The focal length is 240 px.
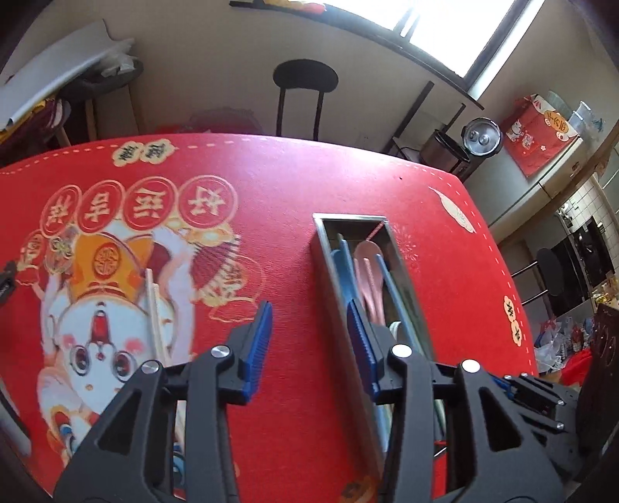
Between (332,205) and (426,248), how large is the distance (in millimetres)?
168

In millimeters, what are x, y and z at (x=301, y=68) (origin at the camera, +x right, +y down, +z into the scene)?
(-24, -595, 621)

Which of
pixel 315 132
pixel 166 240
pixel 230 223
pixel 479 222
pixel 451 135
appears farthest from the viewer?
pixel 451 135

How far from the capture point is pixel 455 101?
1.06m

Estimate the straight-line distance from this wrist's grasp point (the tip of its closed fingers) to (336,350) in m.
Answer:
0.12

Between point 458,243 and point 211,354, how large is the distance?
45.0 cm

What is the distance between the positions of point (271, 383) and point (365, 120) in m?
1.33

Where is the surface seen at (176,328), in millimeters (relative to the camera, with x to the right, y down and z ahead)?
(-119, 72, 182)

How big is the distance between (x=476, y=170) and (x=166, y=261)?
203.4cm

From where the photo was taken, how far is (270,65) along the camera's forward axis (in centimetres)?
77.7

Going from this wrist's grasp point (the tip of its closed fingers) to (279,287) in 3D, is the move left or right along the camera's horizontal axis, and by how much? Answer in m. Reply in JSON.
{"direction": "left", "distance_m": 0.030}

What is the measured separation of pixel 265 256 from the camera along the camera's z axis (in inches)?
9.86

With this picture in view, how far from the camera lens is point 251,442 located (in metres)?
0.15

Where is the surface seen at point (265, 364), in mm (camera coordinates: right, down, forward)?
(-40, 104, 194)

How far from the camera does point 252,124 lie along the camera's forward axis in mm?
1003

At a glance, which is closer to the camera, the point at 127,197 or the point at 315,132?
the point at 127,197

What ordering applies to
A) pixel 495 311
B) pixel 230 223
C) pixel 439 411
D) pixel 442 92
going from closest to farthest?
pixel 439 411
pixel 230 223
pixel 495 311
pixel 442 92

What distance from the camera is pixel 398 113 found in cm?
114.1

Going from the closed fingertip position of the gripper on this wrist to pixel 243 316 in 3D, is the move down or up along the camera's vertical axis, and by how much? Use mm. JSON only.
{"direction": "down", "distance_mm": 29}

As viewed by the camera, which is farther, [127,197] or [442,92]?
[442,92]

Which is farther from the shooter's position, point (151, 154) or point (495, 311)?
point (495, 311)

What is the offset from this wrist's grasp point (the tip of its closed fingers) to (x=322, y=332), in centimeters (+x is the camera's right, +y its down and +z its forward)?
(1.4, 4.8, 9.7)

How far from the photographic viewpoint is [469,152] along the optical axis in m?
1.12

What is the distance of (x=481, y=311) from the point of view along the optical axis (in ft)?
1.06

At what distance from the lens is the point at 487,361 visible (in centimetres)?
27.3

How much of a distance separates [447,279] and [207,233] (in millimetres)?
344

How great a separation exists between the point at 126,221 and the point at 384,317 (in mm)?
305
